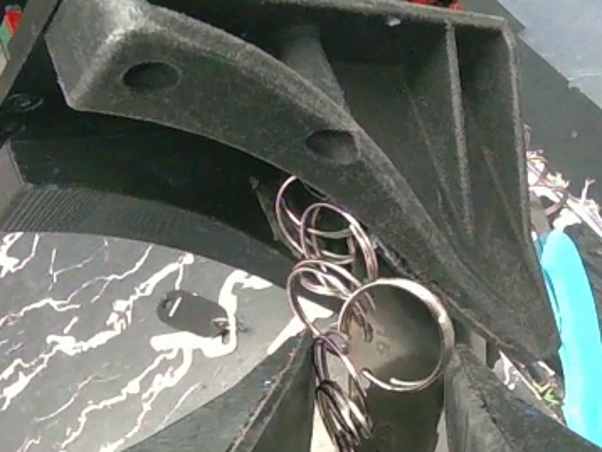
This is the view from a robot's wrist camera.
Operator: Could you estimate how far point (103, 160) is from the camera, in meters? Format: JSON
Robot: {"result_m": 0.13}
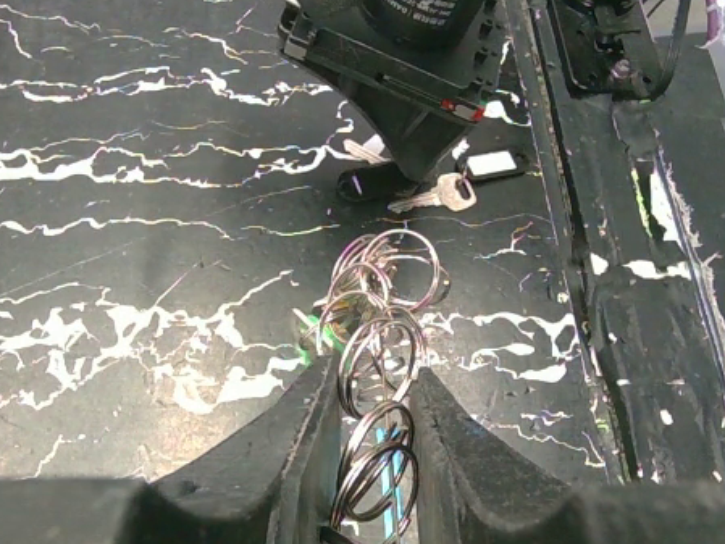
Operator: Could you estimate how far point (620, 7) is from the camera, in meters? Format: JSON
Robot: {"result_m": 0.45}
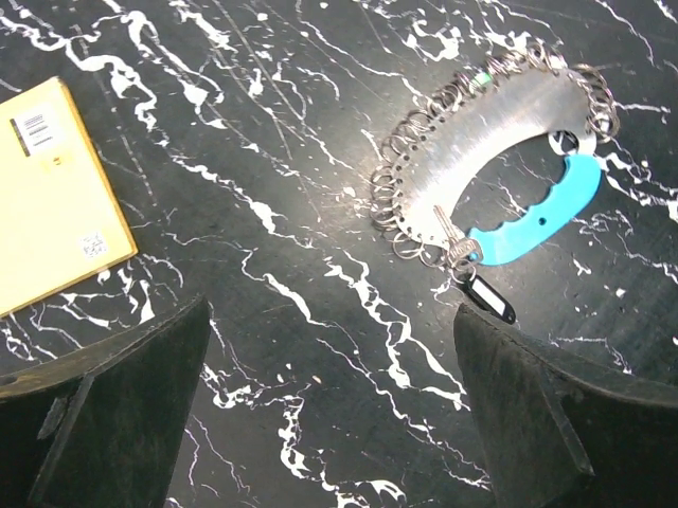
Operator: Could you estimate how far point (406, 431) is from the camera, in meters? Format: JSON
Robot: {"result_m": 0.32}
